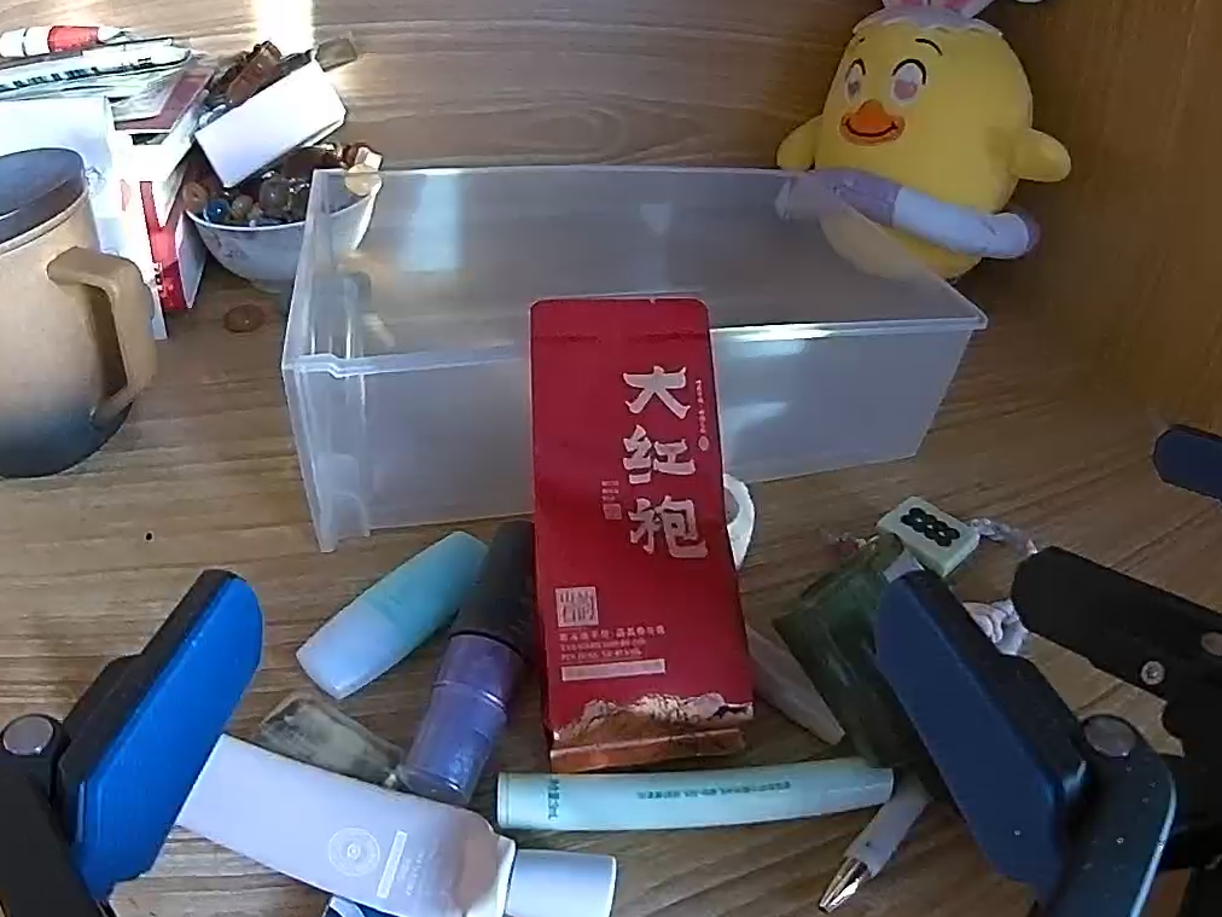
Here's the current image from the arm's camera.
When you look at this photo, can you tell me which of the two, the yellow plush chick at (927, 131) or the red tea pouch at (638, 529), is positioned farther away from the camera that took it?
the yellow plush chick

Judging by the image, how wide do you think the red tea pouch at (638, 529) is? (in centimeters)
5.0 cm

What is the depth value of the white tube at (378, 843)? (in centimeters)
14.4 cm

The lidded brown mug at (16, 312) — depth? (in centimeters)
21.4 cm

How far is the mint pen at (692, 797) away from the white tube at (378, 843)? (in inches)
3.1 in

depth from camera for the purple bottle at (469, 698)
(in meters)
0.178 m

